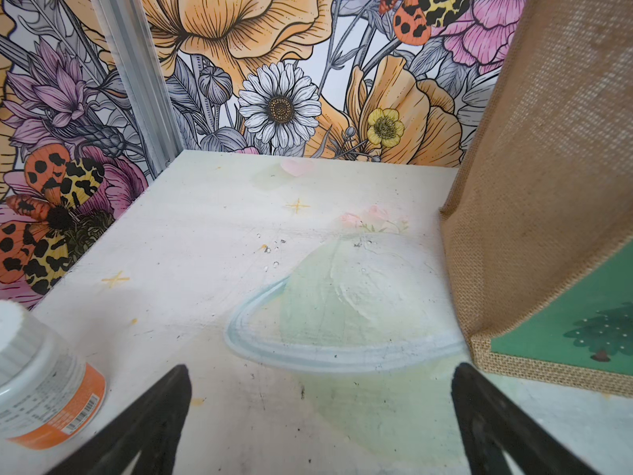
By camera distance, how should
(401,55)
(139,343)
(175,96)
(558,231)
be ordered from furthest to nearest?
(175,96)
(401,55)
(139,343)
(558,231)

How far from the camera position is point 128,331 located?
8.30 inches

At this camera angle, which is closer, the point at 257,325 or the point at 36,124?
the point at 257,325

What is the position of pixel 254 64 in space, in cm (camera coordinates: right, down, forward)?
(-8.8, -23.2, 37.9)

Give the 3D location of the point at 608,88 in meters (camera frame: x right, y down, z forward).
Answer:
(0.130, -0.062, 0.112)

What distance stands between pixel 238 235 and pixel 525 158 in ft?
0.824

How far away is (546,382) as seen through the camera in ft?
0.603

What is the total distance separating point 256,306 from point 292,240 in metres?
0.080

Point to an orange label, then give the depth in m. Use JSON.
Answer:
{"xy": [74, 413], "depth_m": 0.158}

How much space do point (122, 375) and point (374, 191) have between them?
1.002 feet

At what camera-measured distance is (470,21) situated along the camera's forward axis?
1.063 ft

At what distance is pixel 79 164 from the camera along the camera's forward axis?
0.320 metres

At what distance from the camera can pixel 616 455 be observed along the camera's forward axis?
0.157 meters

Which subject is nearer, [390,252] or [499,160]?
[499,160]

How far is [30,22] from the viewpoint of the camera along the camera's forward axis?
0.260 m

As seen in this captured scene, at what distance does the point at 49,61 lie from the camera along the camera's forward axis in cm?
27.9

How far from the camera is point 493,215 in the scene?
0.187 metres

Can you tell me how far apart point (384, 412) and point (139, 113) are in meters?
0.463
